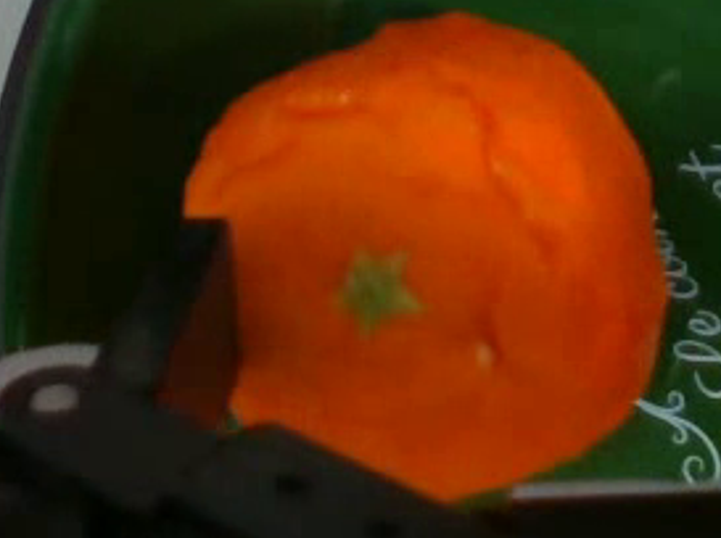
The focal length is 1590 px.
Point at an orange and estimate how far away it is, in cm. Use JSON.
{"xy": [426, 251], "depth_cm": 18.0}
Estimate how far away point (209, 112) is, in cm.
22.8
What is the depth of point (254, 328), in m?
0.188
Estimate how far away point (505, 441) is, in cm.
18.2
